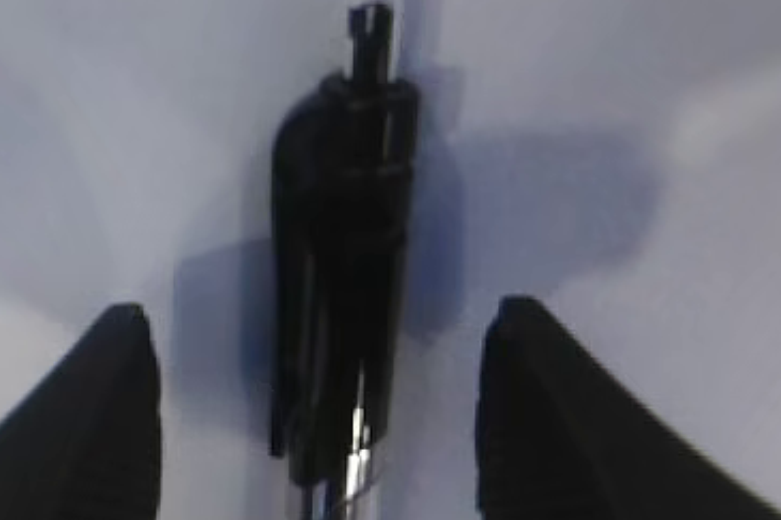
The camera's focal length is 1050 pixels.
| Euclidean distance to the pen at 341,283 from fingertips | 7 mm |
